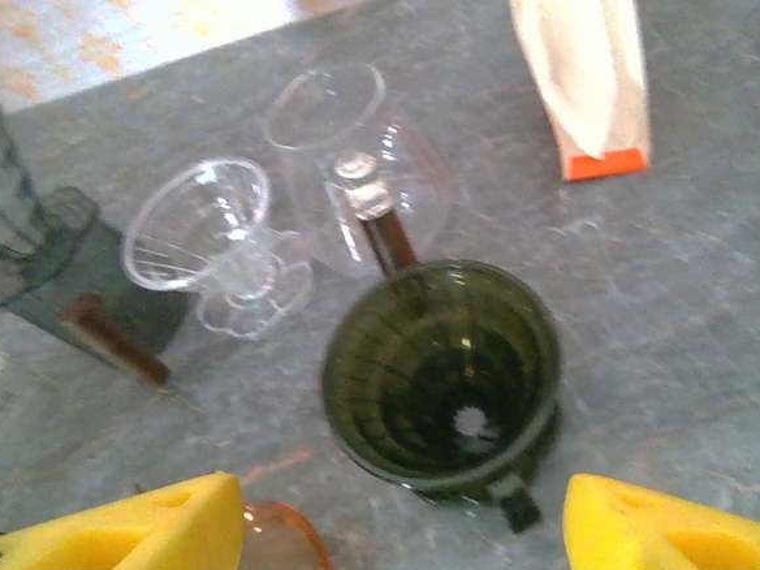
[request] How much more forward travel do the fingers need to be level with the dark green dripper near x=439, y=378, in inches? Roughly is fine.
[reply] 7 in
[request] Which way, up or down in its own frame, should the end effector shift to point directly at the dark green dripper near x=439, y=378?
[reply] down
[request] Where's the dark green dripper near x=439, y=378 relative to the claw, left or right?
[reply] right
